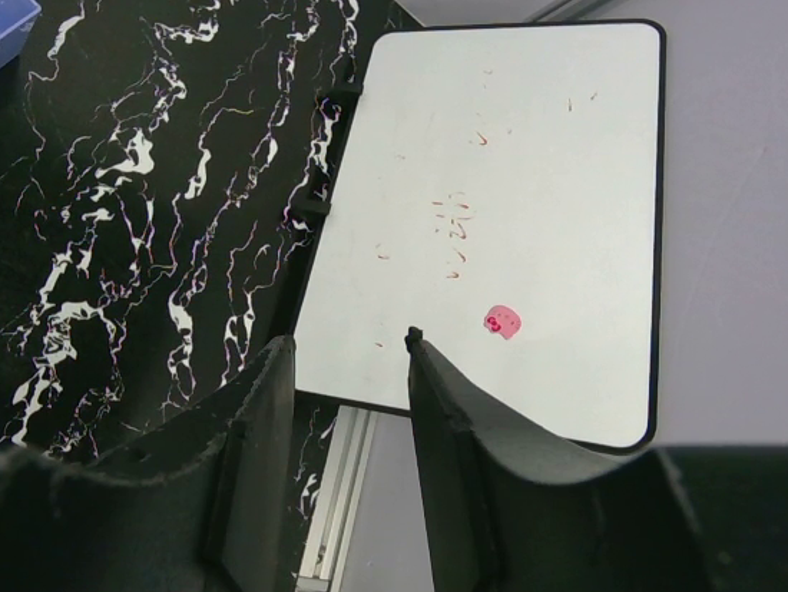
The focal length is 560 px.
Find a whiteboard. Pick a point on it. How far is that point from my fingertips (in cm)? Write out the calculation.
Where the fingertips would meet: pixel (348, 349), depth ≈ 14.9 cm
Whiteboard: pixel (490, 225), depth ≈ 49.8 cm
Forward = object depth − fingertip depth = 49.8 − 14.9 = 34.9 cm
Right of the fingertips ≈ 12.2 cm
Down from the fingertips ≈ -6.4 cm
Straight-line distance = √(forward² + right² + down²) = √(34.9² + 12.2² + (-6.4)²) = 37.5 cm
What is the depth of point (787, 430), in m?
0.354
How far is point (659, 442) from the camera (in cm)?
40.6
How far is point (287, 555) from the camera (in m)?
0.493
